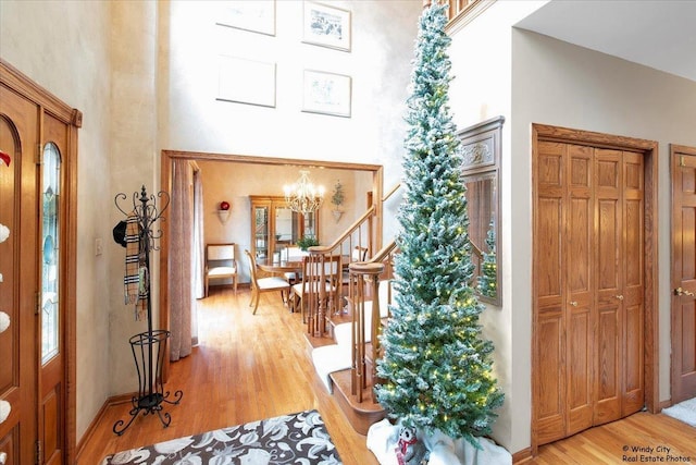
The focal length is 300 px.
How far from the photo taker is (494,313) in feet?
6.72

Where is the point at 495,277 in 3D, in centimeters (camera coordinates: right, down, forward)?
(99, 30, 205)

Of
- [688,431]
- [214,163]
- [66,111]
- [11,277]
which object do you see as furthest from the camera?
[214,163]

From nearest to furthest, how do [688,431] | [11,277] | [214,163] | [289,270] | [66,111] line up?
1. [11,277]
2. [66,111]
3. [688,431]
4. [289,270]
5. [214,163]

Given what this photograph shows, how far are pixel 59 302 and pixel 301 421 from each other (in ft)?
5.92

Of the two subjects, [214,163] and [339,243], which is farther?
[214,163]

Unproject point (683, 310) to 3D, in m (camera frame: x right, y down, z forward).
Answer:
(2.83, 0.66, 2.57)

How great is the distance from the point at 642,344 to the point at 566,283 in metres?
1.04

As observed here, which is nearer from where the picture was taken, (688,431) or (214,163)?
(688,431)

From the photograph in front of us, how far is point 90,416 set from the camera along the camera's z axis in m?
2.21

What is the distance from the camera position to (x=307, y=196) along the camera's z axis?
684 centimetres

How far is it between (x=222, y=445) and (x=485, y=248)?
90.6 inches

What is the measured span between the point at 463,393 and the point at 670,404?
218 cm

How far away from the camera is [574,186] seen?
216 centimetres

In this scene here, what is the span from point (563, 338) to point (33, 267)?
3234mm

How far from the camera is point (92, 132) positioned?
7.23 feet

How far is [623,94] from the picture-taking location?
229 cm

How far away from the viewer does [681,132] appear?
256 centimetres

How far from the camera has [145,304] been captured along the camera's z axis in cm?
252

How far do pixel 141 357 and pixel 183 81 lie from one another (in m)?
2.53

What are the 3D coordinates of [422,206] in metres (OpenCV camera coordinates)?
(0.46, -0.16, 1.86)

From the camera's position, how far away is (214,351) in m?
3.59

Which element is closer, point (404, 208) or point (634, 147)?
point (404, 208)
